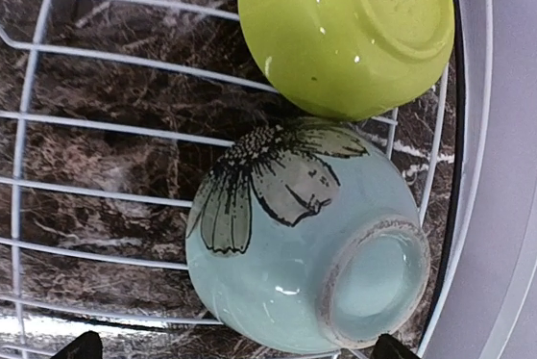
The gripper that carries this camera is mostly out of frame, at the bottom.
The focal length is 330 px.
(1) I need to point straight at the pale blue cup seen at column 307, row 246. How much left/right, how much up/down in centimeters? Digits only. Positive means right and down.
Solution: (+2.3, -2.4)
(2) I need to point straight at the glossy lime-green bowl seen at column 351, row 35. How much left/right, how much up/down in centimeters? Digits only. Use signs: + is right and down.
Solution: (+4.3, -9.2)
(3) Quick check: fingertips to the glossy lime-green bowl seen at column 351, row 35, along the approach axis, how far in centimeters? Digits only.
Solution: 6.3
(4) How far ahead of your fingertips is the pale blue cup seen at column 307, row 246, counting only the way the gripper faces in centimeters? Digits only.
Solution: 2.7
